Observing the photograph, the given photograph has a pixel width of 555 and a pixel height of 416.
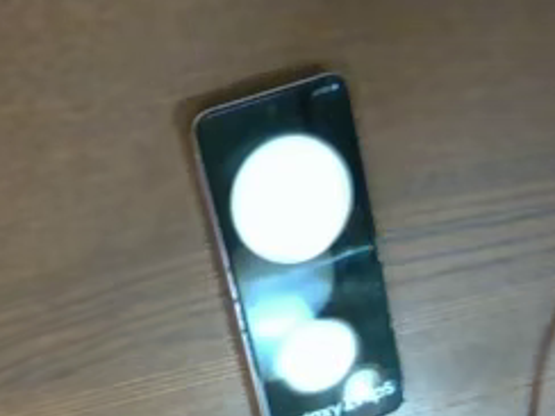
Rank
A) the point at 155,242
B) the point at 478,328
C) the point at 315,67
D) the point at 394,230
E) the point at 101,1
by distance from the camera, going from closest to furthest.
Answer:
the point at 101,1
the point at 155,242
the point at 315,67
the point at 394,230
the point at 478,328

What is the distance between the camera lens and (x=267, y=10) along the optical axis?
1.051 ft

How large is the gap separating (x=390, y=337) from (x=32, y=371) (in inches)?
6.55

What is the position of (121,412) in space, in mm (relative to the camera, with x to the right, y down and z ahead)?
(-68, 90, 316)

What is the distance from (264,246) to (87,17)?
0.121m

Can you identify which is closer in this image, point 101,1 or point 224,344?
point 101,1

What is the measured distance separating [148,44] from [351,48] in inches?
3.57

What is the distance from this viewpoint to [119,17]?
295 mm

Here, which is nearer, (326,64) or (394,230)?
(326,64)

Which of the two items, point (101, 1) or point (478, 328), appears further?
point (478, 328)

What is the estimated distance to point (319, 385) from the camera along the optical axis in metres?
0.348

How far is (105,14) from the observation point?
29.2 cm

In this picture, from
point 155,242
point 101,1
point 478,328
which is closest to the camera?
point 101,1

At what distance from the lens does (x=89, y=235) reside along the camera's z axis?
30.0 centimetres

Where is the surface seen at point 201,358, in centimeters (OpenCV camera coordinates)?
(-3.4, 6.7, 32.9)

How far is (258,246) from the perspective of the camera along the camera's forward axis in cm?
32.4

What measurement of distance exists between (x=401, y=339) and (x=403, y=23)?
14.5 centimetres

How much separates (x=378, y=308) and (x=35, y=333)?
0.518 feet

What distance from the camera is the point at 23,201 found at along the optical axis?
0.942 ft

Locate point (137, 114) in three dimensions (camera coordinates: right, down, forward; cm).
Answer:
(-5.8, -3.9, 30.3)

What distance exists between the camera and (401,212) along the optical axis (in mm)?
361

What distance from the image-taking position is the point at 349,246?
0.344 m

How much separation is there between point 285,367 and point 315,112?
11.4 centimetres
